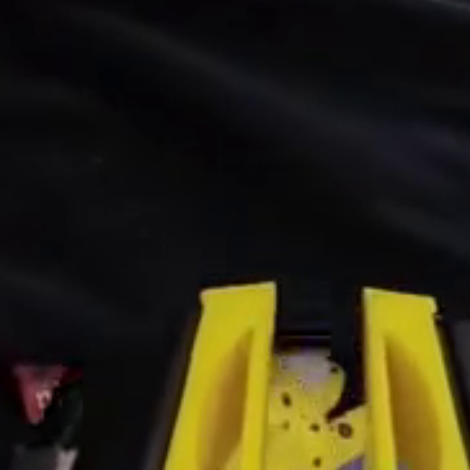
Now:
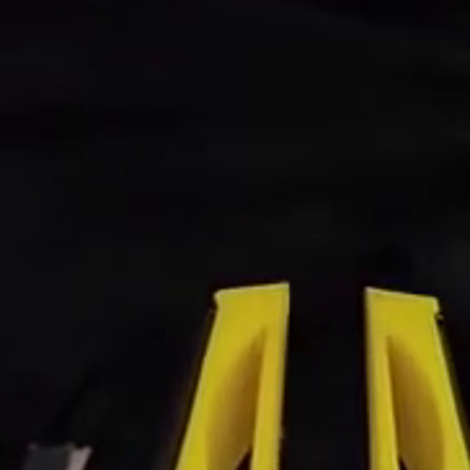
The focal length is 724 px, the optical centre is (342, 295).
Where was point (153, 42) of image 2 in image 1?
out of view
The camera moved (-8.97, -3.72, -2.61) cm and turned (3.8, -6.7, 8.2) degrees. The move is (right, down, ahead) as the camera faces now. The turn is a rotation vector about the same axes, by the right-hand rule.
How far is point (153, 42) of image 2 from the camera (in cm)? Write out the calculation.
Match in image 1: out of view, so can't triangulate
Estimated depth: about 25.8 cm
